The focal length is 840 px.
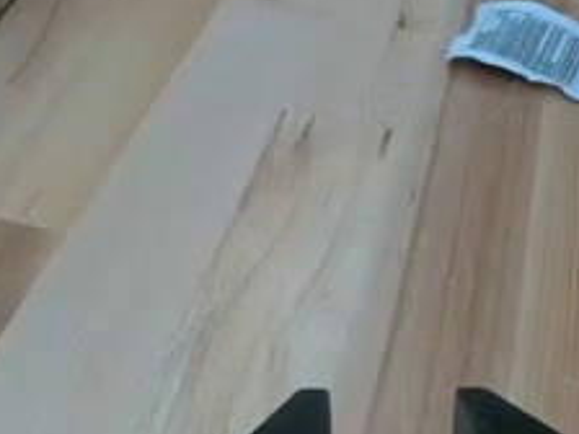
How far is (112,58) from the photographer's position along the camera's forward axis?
32.0 cm

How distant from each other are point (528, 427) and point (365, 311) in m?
0.140

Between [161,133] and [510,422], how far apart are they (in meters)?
0.214

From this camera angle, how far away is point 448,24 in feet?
1.124

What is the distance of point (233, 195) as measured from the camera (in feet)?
0.871

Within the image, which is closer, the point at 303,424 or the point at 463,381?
the point at 303,424

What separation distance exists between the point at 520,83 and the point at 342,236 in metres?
0.108

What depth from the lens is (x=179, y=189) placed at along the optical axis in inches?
10.51

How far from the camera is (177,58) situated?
1.054ft

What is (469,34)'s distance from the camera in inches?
13.03

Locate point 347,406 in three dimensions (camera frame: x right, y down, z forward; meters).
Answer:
(0.015, 0.048, 0.208)

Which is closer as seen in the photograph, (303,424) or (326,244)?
(303,424)

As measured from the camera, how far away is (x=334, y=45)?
0.330 m

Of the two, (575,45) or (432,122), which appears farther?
(575,45)

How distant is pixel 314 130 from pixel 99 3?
117 mm

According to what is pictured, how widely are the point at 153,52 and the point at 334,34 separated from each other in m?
0.071

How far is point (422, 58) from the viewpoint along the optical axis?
1.065 ft

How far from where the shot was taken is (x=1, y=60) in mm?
317

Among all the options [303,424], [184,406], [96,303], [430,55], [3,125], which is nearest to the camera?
[303,424]

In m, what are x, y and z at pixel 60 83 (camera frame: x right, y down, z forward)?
(-0.081, -0.047, 0.307)

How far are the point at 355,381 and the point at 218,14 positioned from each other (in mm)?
186

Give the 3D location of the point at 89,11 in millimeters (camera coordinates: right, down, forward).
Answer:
(-79, -81, 344)

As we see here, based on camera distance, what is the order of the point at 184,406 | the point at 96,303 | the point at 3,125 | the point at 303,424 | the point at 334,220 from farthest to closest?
the point at 3,125 > the point at 334,220 > the point at 96,303 > the point at 184,406 > the point at 303,424
